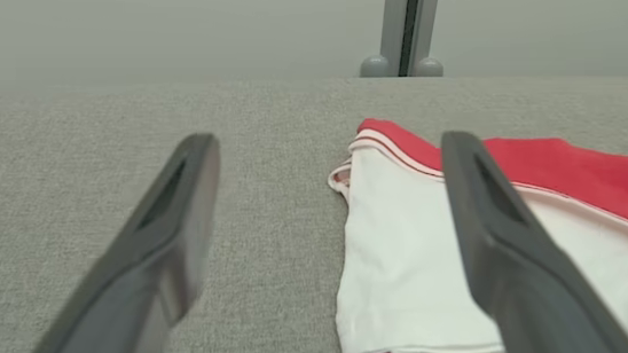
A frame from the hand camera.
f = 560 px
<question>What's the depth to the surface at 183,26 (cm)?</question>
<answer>71.9 cm</answer>
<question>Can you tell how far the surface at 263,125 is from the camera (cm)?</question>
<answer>36.5 cm</answer>
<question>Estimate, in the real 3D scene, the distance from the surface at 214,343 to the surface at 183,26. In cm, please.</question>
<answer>57.0 cm</answer>
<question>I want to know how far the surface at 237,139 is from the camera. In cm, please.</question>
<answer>34.8 cm</answer>
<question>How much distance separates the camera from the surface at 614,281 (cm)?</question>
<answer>22.9 cm</answer>
